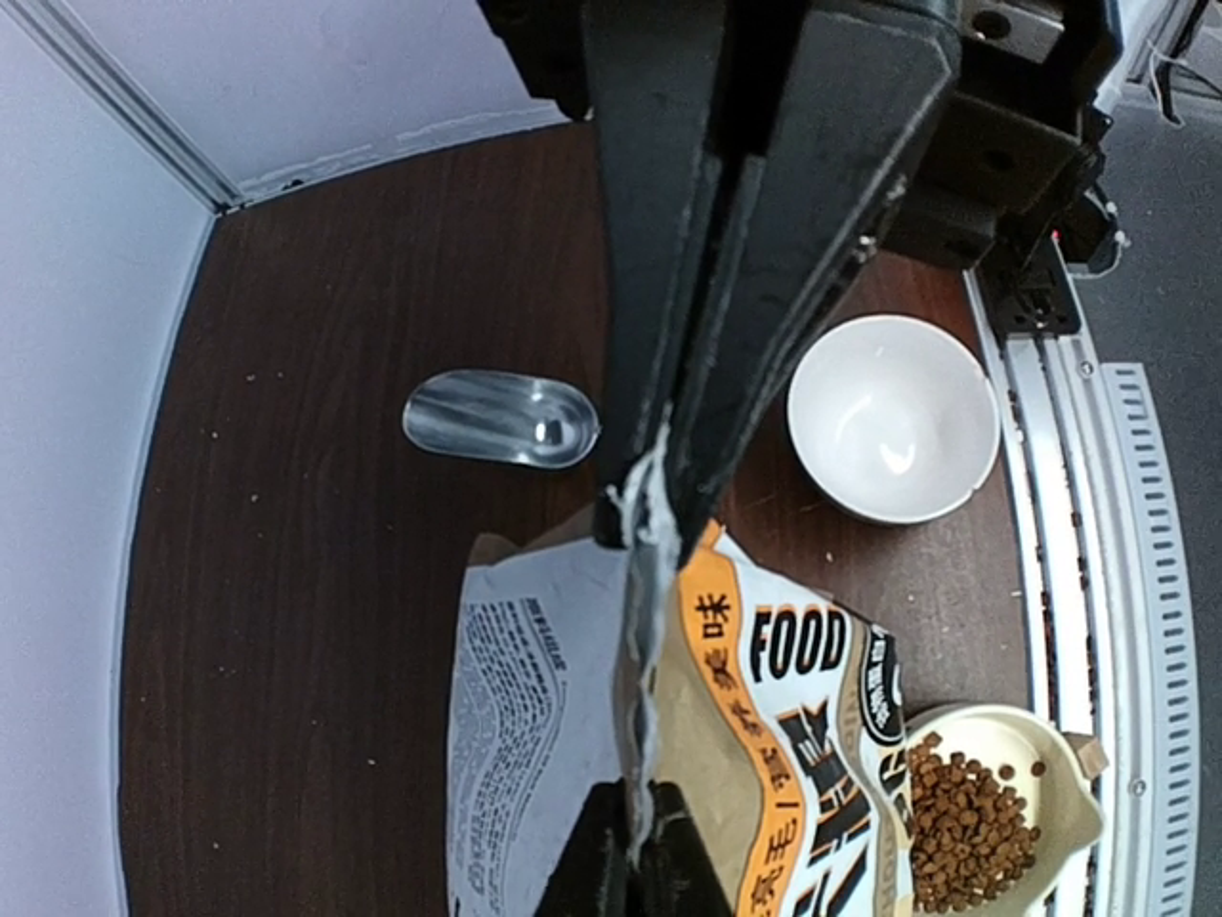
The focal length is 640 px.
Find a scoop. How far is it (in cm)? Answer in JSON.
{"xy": [489, 415], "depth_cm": 37.4}
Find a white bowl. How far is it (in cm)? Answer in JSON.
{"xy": [892, 402], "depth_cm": 36.1}
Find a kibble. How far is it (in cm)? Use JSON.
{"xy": [974, 841], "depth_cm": 26.1}
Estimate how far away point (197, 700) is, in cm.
41.0
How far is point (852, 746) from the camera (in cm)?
17.6
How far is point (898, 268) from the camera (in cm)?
40.9
